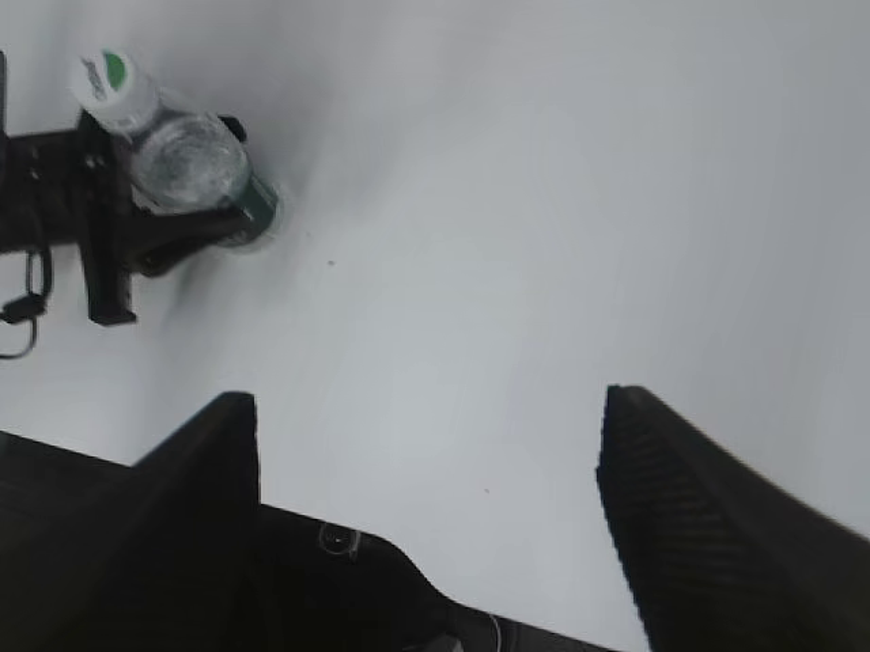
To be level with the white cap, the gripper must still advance 23 centimeters.
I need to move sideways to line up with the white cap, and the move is 14 centimeters to the left.
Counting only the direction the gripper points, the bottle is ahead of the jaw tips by 26 centimeters.
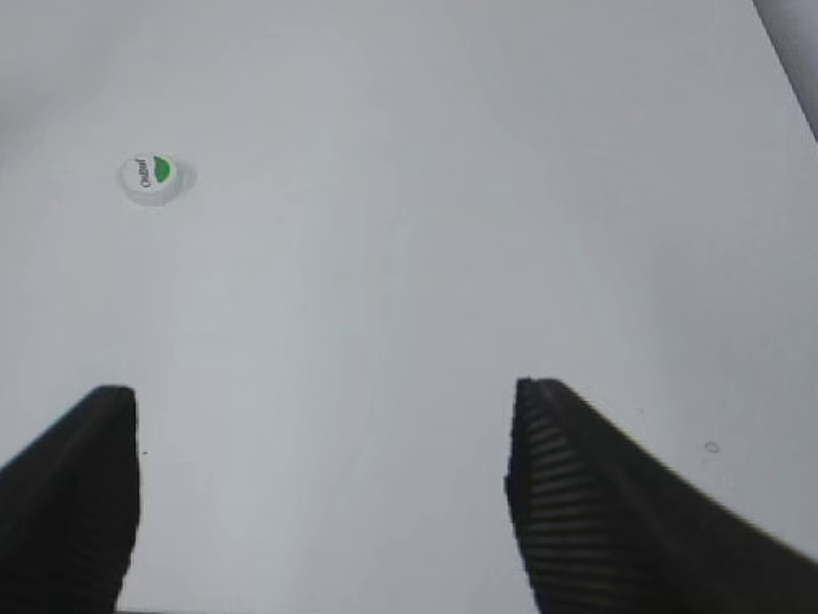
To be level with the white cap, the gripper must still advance 33 centimeters.
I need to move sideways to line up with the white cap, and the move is 9 centimeters to the left.
